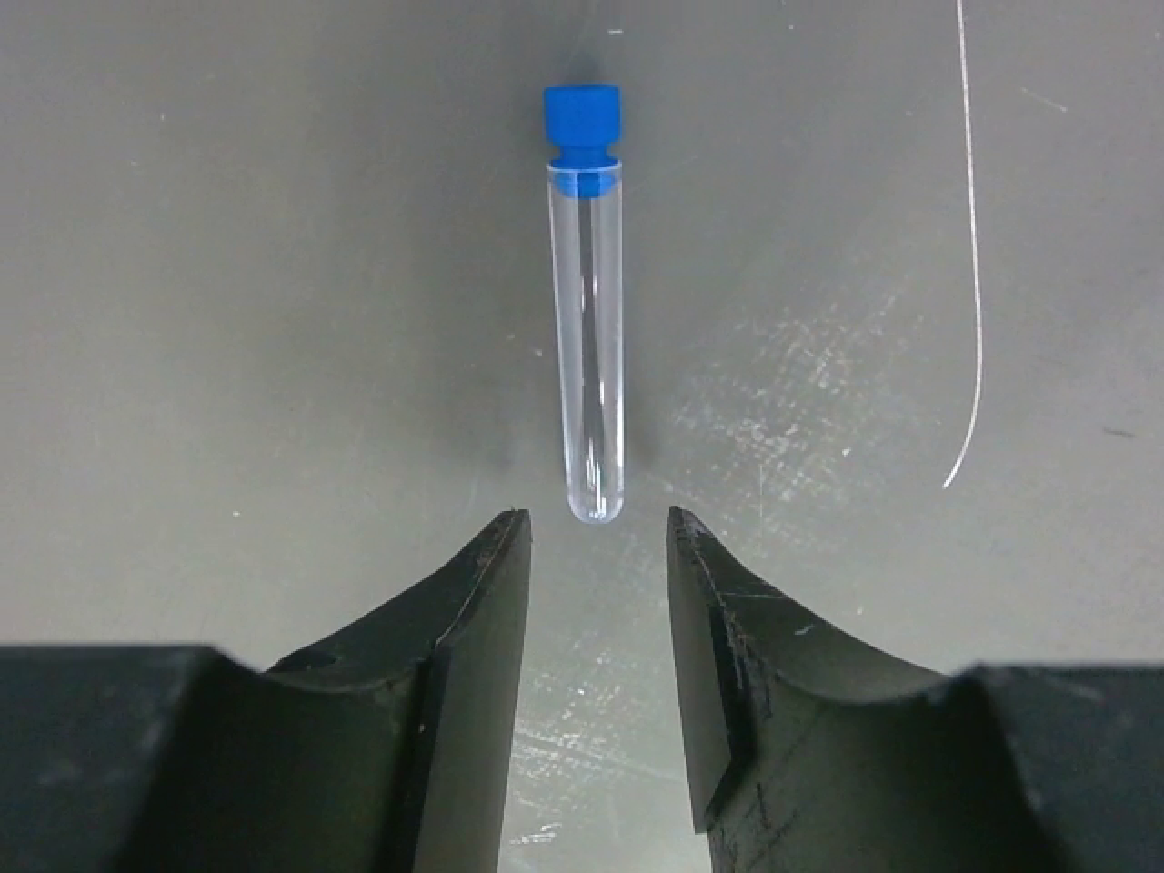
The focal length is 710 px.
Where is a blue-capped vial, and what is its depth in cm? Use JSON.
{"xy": [584, 119], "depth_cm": 11.7}
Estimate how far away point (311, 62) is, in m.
0.120
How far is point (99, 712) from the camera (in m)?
0.033
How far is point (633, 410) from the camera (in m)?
0.154
